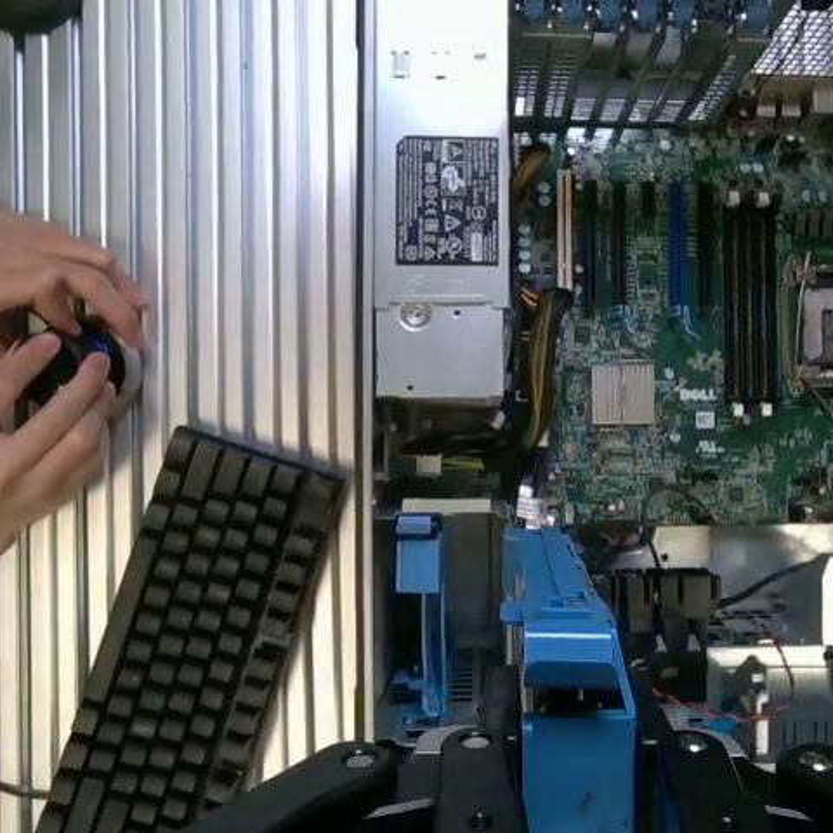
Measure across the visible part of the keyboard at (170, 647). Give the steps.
Actual size ≈ 11.7 cm
Edge pixels: (108, 626), (275, 684)
Apparent size = sqrt((275 - 108)^2 + (684 - 626)^2) = 177 px
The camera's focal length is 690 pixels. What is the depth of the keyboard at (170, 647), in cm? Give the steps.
Distance = focal length * actual size / apparent size = 690 * 11.7 / 177 = 45.6 cm
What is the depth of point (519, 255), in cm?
47.4
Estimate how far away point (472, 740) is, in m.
0.101
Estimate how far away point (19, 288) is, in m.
0.420
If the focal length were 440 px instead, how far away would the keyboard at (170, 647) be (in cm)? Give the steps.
Distance = focal length * actual size / apparent size = 440 * 11.7 / 177 = 29.1 cm
